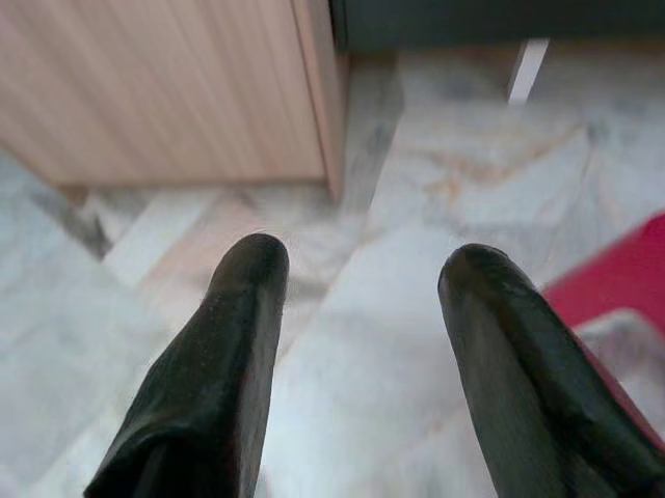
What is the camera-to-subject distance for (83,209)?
92.0 centimetres

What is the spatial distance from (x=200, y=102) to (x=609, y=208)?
29.58 inches

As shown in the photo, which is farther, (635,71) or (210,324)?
(635,71)

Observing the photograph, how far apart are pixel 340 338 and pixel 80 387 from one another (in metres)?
0.467

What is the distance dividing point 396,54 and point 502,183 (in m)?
0.431

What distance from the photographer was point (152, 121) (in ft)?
2.174

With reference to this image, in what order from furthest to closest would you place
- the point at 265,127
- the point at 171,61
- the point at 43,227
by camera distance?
the point at 43,227 → the point at 265,127 → the point at 171,61

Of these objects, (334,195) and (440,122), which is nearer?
(334,195)

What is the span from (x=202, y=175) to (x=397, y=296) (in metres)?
0.421

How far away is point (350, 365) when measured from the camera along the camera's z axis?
70.1cm

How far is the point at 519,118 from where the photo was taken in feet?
2.968

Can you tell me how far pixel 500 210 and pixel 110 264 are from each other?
0.778 meters

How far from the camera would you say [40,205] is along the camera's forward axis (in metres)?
0.941

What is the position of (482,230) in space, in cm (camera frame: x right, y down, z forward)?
(27.5, -3.5, 79.6)

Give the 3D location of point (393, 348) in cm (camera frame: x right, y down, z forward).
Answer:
(9.5, 16.5, 70.8)

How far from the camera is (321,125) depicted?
25.22 inches

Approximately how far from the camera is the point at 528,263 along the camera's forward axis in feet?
2.496

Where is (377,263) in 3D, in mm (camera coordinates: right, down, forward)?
(77, 25, 784)

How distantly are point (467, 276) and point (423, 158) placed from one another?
82.8 cm

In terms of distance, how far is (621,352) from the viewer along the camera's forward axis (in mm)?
663

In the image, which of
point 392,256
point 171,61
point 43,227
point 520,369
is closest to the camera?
point 520,369

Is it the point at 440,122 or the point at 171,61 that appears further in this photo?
the point at 440,122

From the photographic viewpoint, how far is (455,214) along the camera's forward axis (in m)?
0.817
